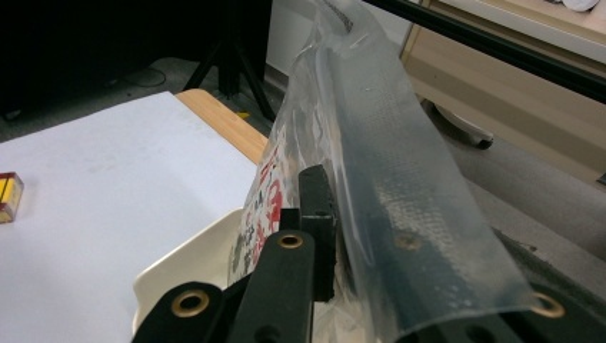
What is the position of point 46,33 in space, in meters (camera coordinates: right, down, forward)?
(-0.940, -0.506, 1.132)

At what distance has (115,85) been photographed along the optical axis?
60.36 inches

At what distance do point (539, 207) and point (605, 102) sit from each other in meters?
0.865

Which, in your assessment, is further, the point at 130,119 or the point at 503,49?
the point at 503,49

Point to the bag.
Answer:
[386,177]

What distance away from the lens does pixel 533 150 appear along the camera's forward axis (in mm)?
1107

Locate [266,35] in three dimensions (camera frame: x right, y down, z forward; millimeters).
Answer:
(-170, -644, 1464)

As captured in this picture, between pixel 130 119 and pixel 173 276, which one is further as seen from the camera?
pixel 130 119

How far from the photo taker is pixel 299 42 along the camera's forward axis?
1.523m

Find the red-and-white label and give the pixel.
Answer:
(267, 193)

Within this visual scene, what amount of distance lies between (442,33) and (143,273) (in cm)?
88.7

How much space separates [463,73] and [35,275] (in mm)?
1297

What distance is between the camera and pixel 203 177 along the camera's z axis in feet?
1.438

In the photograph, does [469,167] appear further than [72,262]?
Yes

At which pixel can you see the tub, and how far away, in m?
[186, 260], 0.278 m

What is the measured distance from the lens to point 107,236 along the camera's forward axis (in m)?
0.356

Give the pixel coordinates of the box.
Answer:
(9,196)

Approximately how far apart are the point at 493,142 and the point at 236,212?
1787mm

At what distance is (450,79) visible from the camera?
3.904ft

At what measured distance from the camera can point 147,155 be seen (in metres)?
0.452

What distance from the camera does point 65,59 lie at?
1.236 meters
